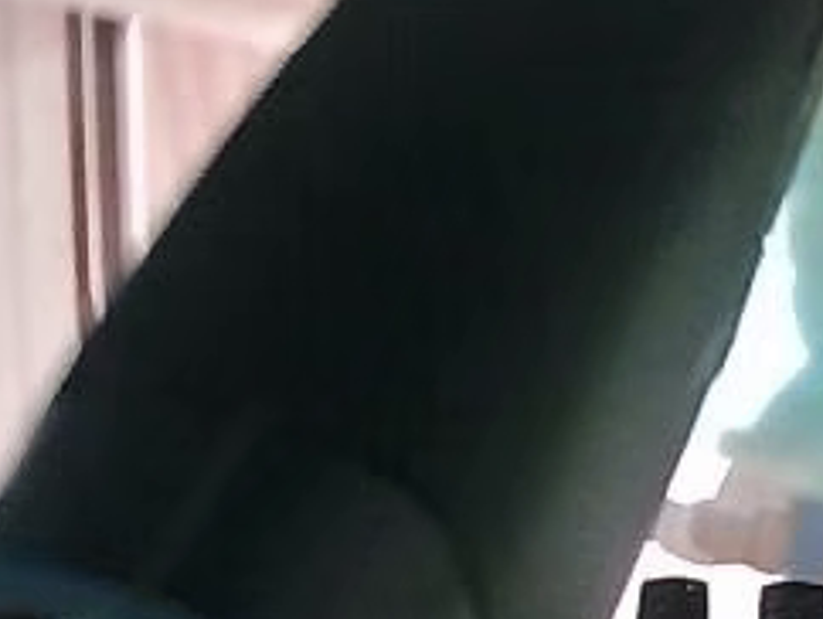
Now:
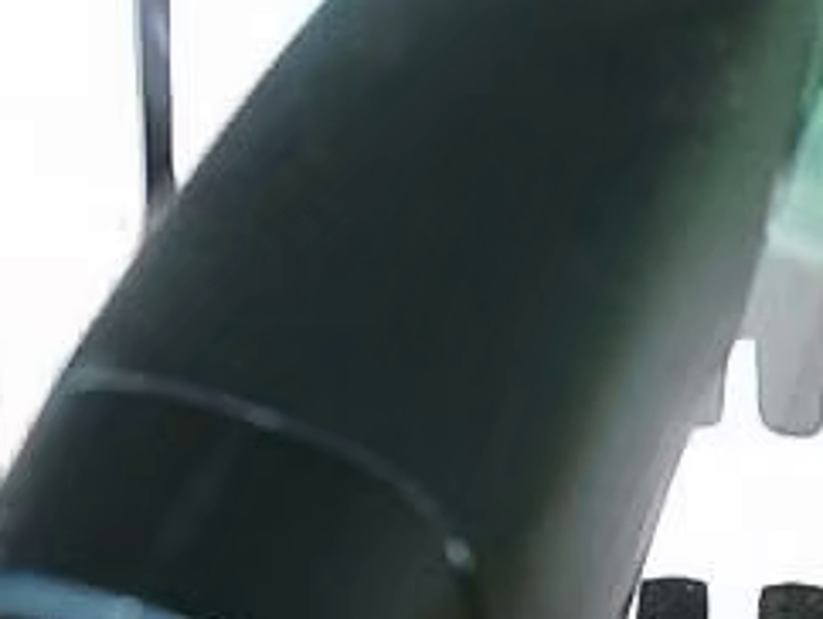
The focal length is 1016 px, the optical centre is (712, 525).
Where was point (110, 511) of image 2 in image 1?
on the gripper
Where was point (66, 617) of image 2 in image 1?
on the gripper
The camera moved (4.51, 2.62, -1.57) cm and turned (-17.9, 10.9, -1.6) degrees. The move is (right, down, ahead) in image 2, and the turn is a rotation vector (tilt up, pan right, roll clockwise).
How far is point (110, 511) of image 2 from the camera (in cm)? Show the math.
Same point in image 1: it moves with the camera, so can't triangulate
Depth ~ 5.3 cm
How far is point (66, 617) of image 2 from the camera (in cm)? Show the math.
Same point in image 1: it moves with the camera, so can't triangulate
Depth ~ 5.3 cm
